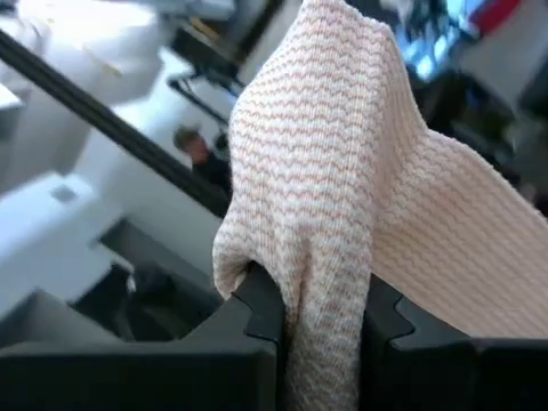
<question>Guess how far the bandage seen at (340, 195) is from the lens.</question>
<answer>0.08 m.</answer>
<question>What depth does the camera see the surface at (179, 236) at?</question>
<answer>5.16 m.</answer>
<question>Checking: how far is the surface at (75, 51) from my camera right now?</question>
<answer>3.41 m.</answer>
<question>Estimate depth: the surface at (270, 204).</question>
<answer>0.09 m.</answer>
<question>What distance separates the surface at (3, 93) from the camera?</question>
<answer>2.67 m.</answer>
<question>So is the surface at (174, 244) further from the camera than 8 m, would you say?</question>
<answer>No.</answer>
